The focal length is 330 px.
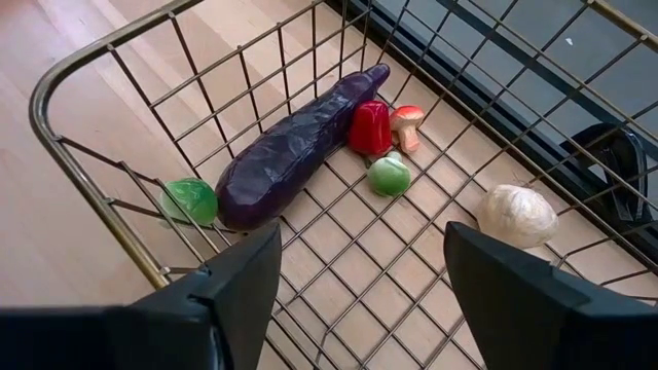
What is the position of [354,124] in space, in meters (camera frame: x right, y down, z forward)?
(0.018, -0.044, 0.246)

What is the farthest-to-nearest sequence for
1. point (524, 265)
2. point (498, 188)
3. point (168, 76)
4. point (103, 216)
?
1. point (168, 76)
2. point (498, 188)
3. point (103, 216)
4. point (524, 265)

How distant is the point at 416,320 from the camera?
0.730ft

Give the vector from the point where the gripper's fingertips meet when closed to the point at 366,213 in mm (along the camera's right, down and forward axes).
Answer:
(16, 2, 137)

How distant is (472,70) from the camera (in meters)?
0.291

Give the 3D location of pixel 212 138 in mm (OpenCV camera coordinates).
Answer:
(-87, -35, 247)

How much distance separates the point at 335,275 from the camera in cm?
22.3

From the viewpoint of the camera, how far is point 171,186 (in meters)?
0.163

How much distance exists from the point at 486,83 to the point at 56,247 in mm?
341

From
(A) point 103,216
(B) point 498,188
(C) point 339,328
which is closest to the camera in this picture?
(A) point 103,216

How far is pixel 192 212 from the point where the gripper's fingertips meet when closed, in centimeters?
9.5

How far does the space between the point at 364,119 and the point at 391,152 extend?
0.116ft

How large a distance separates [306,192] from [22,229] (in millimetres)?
180

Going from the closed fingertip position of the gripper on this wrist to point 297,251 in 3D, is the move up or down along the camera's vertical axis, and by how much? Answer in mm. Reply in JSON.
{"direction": "down", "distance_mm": 26}

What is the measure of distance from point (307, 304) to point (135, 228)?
0.399ft

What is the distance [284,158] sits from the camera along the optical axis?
20.8cm

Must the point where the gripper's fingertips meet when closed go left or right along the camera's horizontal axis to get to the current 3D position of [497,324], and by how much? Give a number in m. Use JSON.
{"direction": "right", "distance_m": 0.029}

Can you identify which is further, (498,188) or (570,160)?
(570,160)

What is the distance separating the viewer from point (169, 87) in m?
0.257

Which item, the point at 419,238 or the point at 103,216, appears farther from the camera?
the point at 419,238

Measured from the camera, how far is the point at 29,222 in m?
0.208

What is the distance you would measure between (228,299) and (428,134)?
243 mm

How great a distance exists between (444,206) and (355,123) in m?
0.092

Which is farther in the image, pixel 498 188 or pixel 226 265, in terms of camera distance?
pixel 498 188

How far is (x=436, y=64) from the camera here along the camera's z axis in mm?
288

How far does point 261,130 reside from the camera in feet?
0.839

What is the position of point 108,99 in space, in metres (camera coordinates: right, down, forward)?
(-0.164, -0.064, 0.247)
